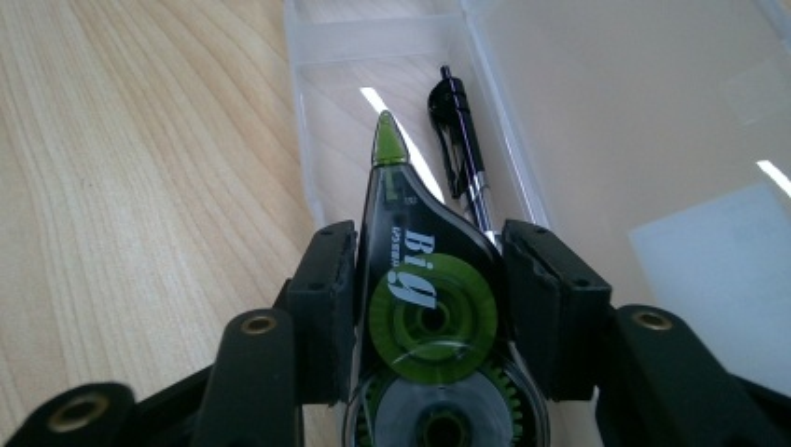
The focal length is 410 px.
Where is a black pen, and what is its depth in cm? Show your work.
Position in the image: (448, 107)
Edges: (445, 162), (479, 153)
Span in pixels = √((479 - 445)² + (162 - 153)²) = 35 px
True span ≈ 1.3 cm
Depth = focal length · true span / span in pixels = 410 · 1.3 / 35 = 15.2 cm
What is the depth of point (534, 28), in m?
0.190
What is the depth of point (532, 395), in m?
0.082
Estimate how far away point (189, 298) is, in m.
0.133
